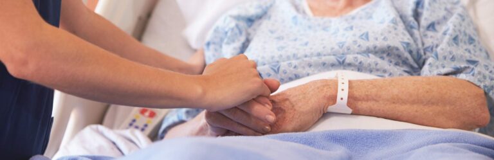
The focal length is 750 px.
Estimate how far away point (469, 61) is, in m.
1.372
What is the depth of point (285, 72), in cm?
144.4
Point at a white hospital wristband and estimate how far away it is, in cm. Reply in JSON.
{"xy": [341, 96], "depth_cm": 126.5}
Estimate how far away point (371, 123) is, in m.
1.261
